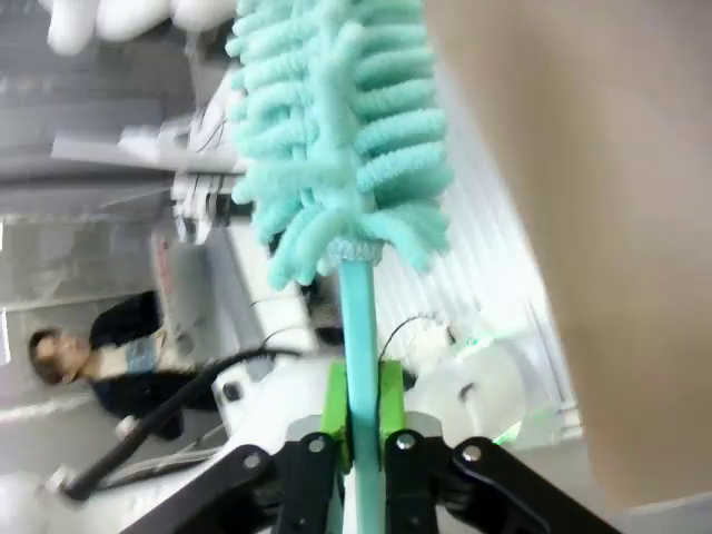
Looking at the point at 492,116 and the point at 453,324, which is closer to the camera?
the point at 492,116

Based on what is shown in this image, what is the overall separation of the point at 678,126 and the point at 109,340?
1.83 meters

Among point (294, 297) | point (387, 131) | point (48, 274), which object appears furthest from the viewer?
point (48, 274)

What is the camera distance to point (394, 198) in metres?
0.11

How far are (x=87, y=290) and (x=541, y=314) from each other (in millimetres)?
3201

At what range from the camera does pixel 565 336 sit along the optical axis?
1.293 feet

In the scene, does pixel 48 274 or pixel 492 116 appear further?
pixel 48 274

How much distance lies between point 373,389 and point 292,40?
104mm

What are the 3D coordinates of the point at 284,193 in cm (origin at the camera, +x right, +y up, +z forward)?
(-1.9, 2.2, 10.6)

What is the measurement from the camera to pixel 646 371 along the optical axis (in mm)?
325

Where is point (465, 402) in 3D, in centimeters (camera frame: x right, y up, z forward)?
(13.5, -15.9, 47.0)

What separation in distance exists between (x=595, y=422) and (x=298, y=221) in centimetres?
42.2

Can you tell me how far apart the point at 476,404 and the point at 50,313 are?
284.1cm

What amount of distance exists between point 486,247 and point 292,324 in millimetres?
443

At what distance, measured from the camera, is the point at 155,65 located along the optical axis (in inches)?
134.84

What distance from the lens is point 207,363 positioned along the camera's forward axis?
3.222 feet

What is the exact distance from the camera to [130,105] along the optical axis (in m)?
3.27

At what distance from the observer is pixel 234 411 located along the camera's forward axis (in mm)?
1102

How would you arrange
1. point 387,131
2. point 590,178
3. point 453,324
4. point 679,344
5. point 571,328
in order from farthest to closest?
point 453,324 → point 571,328 → point 590,178 → point 679,344 → point 387,131

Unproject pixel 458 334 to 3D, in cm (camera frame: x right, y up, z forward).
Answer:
(16.8, -9.9, 64.2)

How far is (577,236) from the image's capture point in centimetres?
37.4

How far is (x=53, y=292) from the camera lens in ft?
8.06

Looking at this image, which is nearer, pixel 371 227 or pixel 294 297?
pixel 371 227
